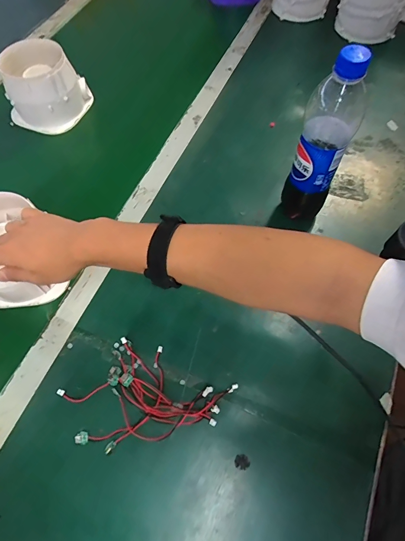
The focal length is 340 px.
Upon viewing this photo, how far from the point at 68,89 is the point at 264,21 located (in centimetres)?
45.5

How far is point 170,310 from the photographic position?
450mm

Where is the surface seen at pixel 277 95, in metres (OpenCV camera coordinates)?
(0.146, -0.341, 0.658)

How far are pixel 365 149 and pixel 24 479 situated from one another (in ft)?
2.25

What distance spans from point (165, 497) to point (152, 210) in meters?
0.38

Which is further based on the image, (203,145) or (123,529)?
(203,145)

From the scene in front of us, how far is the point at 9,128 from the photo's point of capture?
0.63 m

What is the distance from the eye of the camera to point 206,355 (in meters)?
0.43

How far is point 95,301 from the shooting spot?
46.2cm

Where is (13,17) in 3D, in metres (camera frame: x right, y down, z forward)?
(-0.415, -0.555, 0.742)

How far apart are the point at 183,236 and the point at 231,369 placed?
0.649 feet

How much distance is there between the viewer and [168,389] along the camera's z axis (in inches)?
16.26

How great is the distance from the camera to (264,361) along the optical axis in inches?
17.07

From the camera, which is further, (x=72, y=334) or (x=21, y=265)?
(x=72, y=334)

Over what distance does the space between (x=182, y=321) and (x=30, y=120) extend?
0.46 meters

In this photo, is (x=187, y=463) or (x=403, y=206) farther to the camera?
(x=403, y=206)

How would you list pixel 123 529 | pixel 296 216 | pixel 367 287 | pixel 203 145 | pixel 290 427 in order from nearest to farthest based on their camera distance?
pixel 367 287, pixel 123 529, pixel 290 427, pixel 296 216, pixel 203 145

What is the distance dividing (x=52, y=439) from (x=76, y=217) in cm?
50.6

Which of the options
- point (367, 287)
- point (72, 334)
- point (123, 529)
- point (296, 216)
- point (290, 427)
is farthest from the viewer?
point (296, 216)

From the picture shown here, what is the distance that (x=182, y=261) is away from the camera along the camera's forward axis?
0.32 m

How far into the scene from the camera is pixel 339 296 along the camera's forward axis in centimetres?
27.3

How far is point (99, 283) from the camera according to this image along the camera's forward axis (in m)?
0.47

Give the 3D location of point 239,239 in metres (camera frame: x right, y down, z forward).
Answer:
(0.033, -0.027, 0.300)
